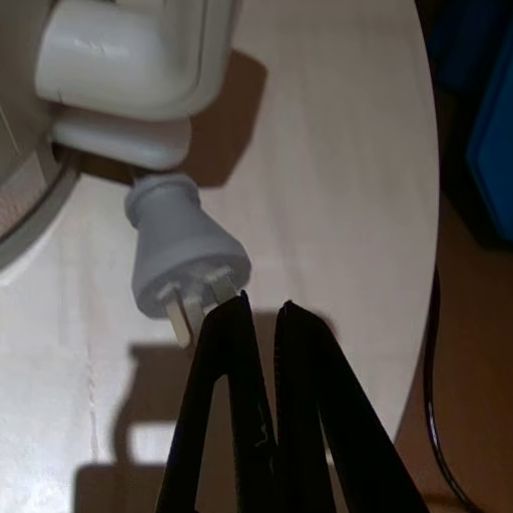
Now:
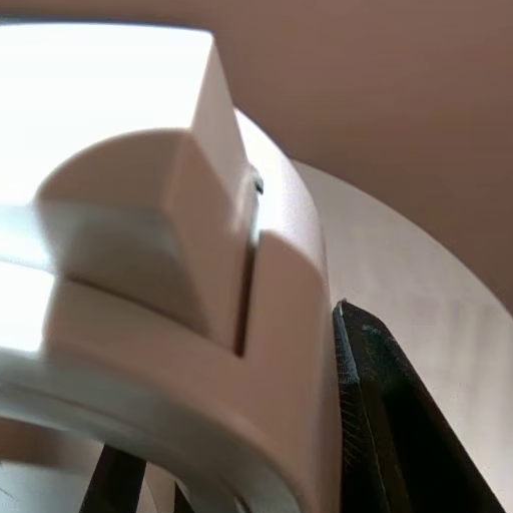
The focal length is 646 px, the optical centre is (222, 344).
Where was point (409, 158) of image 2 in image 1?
out of view
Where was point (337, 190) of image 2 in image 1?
out of view
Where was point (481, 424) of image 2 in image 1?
out of view
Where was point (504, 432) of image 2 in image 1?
out of view
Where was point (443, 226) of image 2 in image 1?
out of view
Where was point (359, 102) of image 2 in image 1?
out of view
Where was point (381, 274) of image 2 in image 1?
out of view
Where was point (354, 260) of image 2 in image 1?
out of view
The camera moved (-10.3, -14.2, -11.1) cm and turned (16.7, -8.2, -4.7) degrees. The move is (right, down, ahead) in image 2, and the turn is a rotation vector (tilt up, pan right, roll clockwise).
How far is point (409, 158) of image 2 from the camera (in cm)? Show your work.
Same point in image 1: out of view, so can't triangulate
Estimated depth ~ 53.8 cm
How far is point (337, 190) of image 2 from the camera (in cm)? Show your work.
Same point in image 1: out of view, so can't triangulate
Estimated depth ~ 49.3 cm
